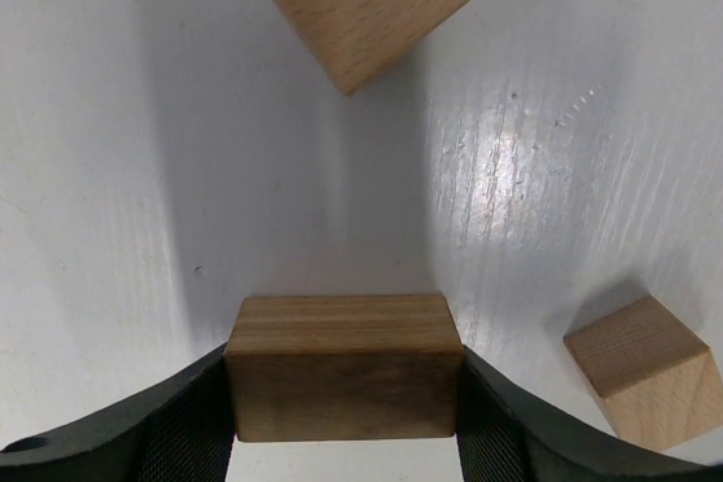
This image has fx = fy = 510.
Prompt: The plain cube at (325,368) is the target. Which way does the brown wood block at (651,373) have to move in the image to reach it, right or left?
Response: left

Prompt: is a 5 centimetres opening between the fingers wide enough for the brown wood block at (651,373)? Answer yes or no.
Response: yes

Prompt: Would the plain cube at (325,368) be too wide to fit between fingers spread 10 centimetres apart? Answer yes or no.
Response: no

